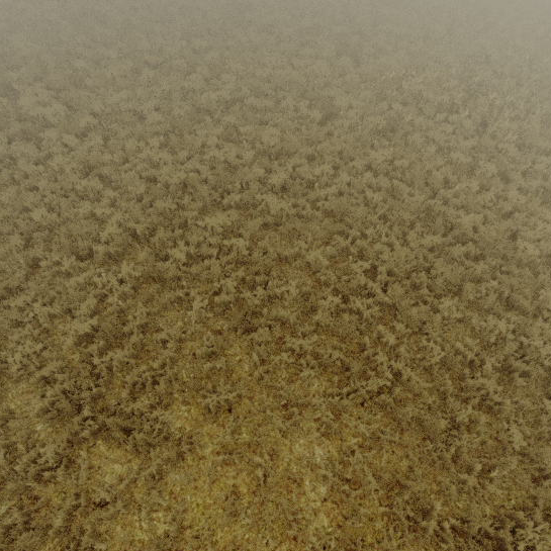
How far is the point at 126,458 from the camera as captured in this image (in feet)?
17.9

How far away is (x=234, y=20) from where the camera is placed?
18.7m

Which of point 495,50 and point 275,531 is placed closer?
point 275,531

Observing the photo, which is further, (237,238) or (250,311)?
(237,238)

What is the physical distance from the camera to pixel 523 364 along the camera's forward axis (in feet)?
21.2

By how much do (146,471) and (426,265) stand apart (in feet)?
23.9

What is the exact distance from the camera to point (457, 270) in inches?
287

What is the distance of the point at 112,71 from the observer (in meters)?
13.8

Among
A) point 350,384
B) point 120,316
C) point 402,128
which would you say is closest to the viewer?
point 350,384

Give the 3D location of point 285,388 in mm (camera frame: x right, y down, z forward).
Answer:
(200, 2127, 5935)

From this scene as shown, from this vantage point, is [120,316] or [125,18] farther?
[125,18]

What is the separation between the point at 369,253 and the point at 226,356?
164 inches

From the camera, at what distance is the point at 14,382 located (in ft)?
20.4

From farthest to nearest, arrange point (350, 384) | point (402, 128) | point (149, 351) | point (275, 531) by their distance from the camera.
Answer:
1. point (402, 128)
2. point (149, 351)
3. point (350, 384)
4. point (275, 531)

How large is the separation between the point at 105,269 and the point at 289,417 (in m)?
5.58

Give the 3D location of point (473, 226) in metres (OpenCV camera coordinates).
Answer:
(5.51, -1.33, 8.82)

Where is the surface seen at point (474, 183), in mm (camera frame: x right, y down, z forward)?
(5828, -2661, 9336)

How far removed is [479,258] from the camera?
8333 mm

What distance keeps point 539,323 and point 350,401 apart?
4585 mm

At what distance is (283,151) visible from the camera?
1047 cm

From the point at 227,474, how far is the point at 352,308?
408 cm

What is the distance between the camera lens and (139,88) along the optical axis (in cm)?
1365

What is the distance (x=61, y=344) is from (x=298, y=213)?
6.49 metres
